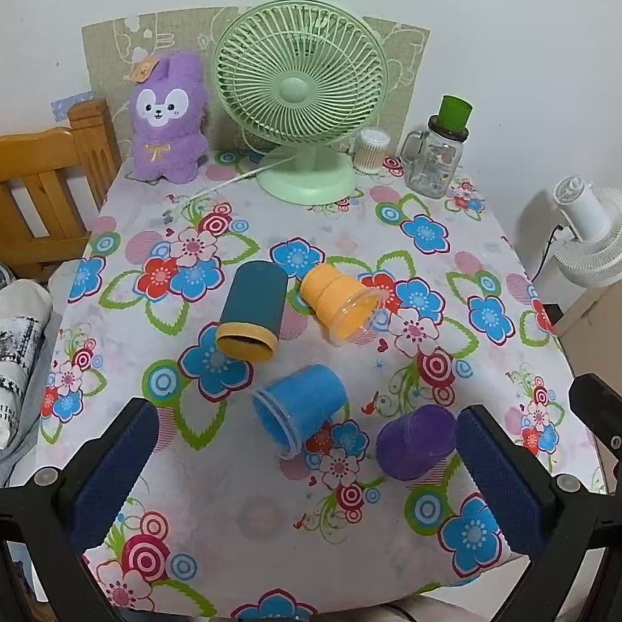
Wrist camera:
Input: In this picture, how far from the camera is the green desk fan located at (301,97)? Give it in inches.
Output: 14.7 inches
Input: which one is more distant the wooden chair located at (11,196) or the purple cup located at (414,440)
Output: the wooden chair
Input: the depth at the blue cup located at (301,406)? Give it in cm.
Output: 30.7 centimeters
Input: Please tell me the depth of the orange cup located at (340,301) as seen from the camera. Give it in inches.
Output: 14.9 inches
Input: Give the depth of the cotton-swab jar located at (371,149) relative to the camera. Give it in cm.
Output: 59.7 centimeters
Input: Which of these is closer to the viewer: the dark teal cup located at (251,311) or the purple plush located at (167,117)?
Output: the dark teal cup
